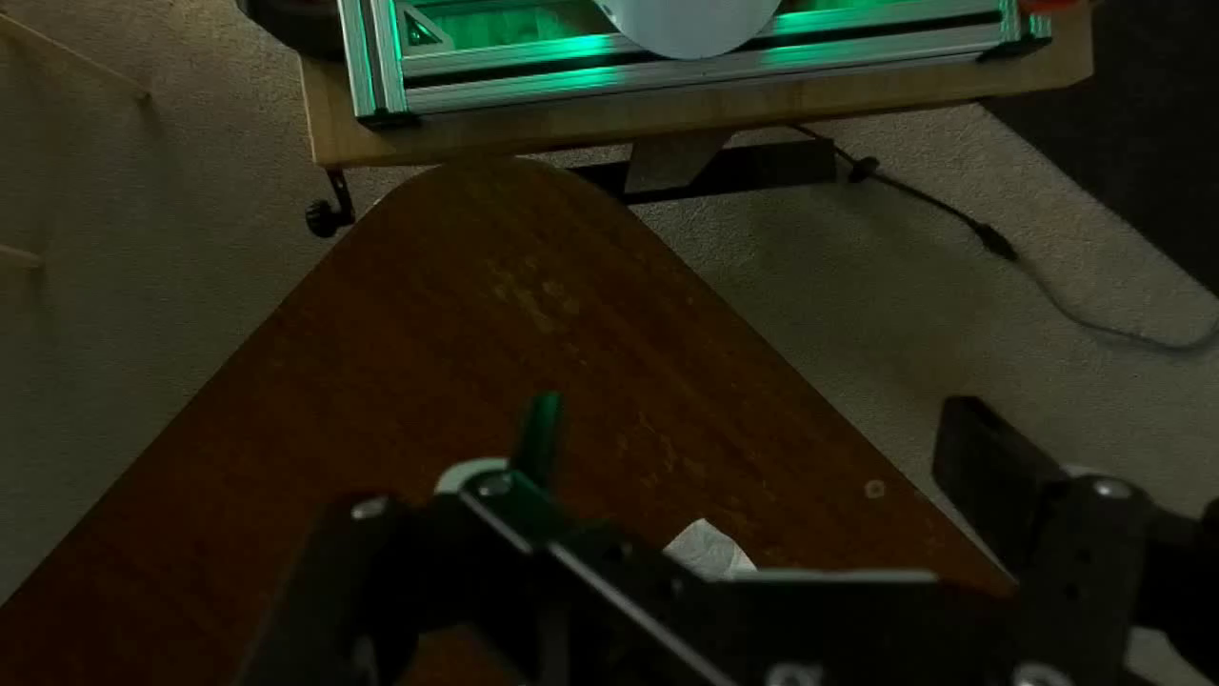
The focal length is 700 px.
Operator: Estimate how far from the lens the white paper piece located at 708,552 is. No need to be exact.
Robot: 521 mm.
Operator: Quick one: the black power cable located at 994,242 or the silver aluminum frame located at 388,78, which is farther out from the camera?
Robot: The black power cable.
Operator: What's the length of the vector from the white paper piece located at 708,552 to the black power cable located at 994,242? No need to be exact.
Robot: 1029 mm.
